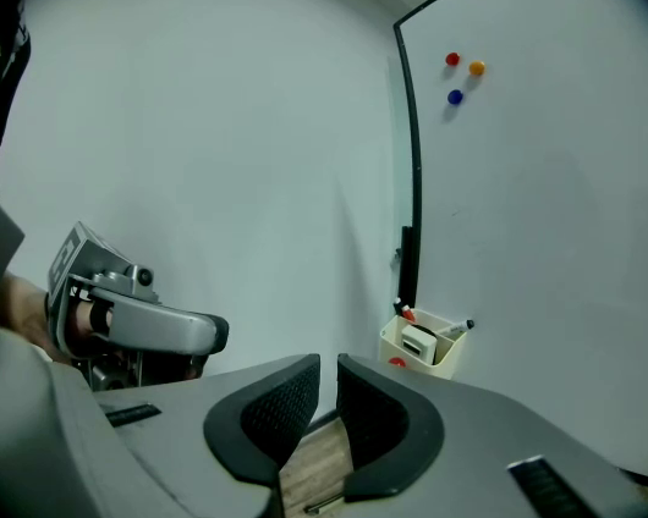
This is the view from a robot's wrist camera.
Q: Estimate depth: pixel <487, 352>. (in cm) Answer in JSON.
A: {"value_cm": 20.9}
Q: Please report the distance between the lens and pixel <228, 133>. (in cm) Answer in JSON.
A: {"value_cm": 52.6}
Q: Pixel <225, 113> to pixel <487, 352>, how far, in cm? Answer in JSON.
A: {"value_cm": 93.5}
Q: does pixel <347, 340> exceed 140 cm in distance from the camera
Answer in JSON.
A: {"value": false}
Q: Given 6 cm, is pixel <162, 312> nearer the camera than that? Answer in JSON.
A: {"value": false}
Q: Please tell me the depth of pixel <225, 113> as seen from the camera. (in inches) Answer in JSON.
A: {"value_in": 19.9}
